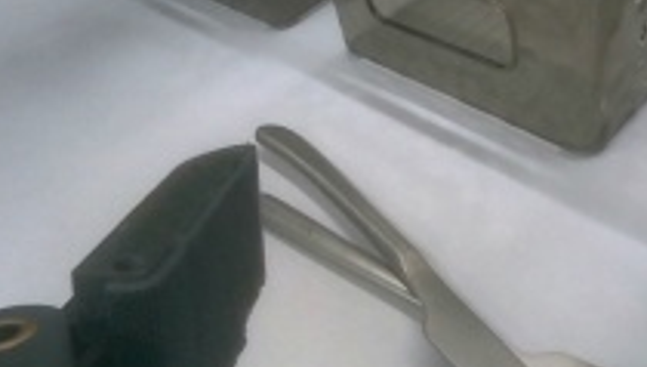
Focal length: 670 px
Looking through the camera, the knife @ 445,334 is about 8.0 inches away.
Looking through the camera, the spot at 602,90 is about 9.2 inches away.
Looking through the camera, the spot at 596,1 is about 8.0 inches away.
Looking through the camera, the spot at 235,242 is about 3.5 inches away.
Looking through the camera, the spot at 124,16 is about 17.1 inches away.
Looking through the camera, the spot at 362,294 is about 9.4 inches away.
